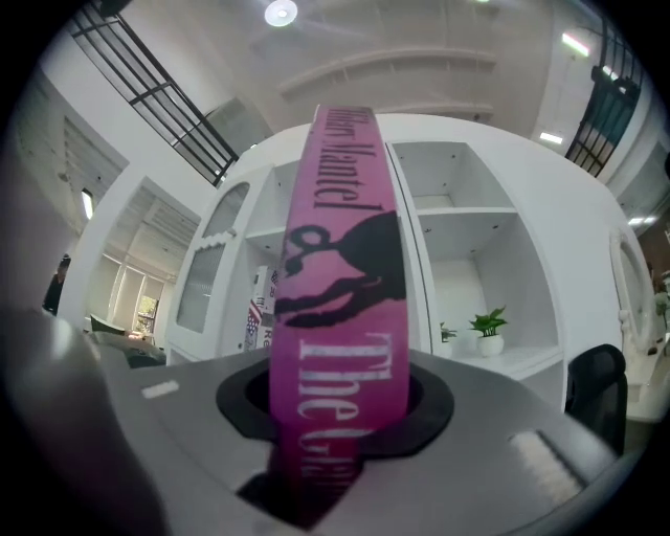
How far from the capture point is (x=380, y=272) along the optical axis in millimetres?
65

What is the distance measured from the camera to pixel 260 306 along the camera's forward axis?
37.5cm

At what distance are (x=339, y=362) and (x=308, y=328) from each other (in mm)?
17

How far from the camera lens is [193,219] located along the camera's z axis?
1.358 metres

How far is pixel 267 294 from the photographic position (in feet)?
1.338

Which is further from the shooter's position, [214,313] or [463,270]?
[463,270]

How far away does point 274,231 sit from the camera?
365 mm

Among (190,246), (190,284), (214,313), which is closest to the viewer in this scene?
(214,313)

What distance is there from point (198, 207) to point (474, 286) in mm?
2224

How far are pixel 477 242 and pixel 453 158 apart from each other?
302 mm

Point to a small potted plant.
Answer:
[488,329]

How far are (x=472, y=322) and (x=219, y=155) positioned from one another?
2934 mm

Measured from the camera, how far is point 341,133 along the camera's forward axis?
9.7cm

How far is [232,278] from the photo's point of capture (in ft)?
1.108

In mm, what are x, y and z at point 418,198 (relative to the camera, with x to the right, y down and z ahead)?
(328, -266, 577)

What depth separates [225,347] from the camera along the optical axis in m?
0.286

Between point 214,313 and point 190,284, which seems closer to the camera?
point 214,313

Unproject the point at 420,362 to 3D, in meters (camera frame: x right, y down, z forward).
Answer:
(0.042, 0.051, 0.068)
